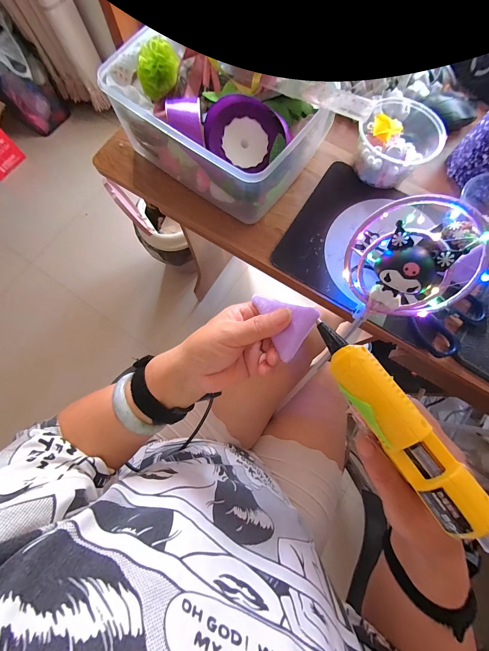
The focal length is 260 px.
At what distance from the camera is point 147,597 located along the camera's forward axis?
163mm

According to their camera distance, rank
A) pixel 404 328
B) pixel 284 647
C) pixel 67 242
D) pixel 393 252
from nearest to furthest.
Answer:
pixel 284 647
pixel 393 252
pixel 404 328
pixel 67 242

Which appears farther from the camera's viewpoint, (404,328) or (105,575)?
(404,328)

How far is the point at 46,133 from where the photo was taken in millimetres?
1231

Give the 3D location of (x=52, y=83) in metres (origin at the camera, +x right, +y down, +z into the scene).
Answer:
(-0.846, -1.065, 1.138)

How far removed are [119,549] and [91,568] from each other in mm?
20

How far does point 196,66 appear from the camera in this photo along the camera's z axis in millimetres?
326

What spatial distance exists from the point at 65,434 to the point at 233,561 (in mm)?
201

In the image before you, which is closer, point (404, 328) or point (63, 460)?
point (63, 460)

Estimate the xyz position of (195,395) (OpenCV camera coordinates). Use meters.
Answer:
(-0.048, 0.070, 0.256)

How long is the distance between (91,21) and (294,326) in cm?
148.4

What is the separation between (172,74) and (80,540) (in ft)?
1.546

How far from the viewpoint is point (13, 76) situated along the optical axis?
102.3cm

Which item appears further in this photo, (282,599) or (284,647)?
(282,599)

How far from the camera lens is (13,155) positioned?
46.97 inches

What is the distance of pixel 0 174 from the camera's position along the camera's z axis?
1180 mm

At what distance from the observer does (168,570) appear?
0.184 m

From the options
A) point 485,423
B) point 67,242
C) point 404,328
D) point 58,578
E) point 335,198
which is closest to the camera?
point 58,578

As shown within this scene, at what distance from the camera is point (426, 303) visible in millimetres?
285

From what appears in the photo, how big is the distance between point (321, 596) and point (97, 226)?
1438 mm

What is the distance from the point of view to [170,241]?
816 millimetres

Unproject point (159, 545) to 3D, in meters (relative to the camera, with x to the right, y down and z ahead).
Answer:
(-0.065, 0.169, 0.198)

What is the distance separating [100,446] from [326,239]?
38.1cm
